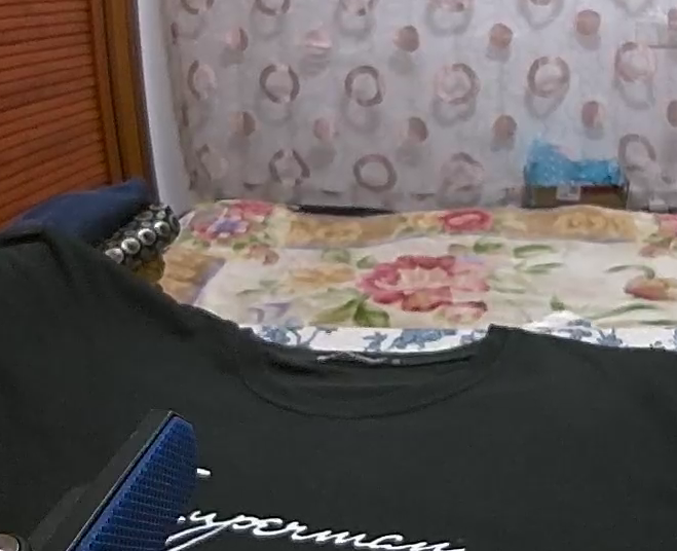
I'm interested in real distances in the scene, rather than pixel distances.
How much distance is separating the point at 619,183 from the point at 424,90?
0.729m

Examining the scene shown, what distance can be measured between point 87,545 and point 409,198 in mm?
2191

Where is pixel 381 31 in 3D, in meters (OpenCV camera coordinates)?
(0.128, -0.827, 2.041)

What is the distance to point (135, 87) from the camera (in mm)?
2248

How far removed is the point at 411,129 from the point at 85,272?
1.821 metres

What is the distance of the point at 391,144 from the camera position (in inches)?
85.72

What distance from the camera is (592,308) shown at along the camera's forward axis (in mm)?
1031

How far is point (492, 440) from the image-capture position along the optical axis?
1.104 ft

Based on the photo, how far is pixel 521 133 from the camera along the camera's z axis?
204.2 centimetres

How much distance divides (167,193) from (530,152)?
1.419 metres

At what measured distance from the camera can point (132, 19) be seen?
2.140 m

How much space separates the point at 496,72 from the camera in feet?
6.539

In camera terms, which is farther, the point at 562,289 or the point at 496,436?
the point at 562,289

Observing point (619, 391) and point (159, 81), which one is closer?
point (619, 391)

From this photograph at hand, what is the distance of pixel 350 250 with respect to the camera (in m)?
1.420

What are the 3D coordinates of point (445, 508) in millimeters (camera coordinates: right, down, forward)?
(49, 116, 296)

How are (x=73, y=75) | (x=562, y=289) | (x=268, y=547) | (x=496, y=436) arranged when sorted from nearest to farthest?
(x=268, y=547) < (x=496, y=436) < (x=562, y=289) < (x=73, y=75)
